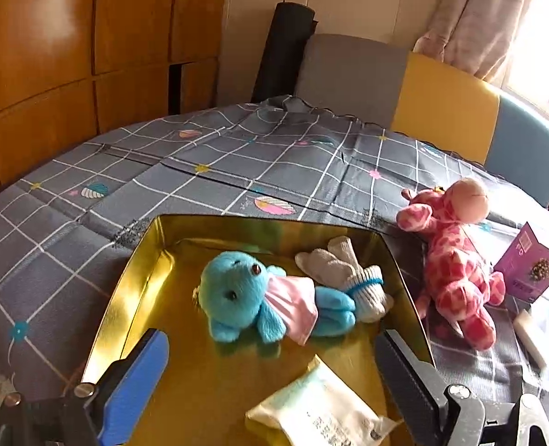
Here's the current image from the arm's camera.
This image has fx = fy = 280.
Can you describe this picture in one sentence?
A gripper is held over a shiny gold tray containing a blue plush toy, a knitted item and a packet, on a bed with a grey checked cover and a pink spotted plush toy beside the tray.
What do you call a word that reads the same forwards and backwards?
A palindrome
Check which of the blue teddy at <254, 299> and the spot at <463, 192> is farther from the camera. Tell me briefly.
The spot at <463, 192>, by depth.
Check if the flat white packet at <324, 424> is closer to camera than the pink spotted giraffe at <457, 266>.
yes
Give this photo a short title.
Soft toys and a tray on a bed
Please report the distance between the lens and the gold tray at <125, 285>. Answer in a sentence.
The depth is 0.237 m.
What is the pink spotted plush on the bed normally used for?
It is a soft toy for playing with or cuddling.
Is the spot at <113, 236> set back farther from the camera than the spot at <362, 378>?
yes
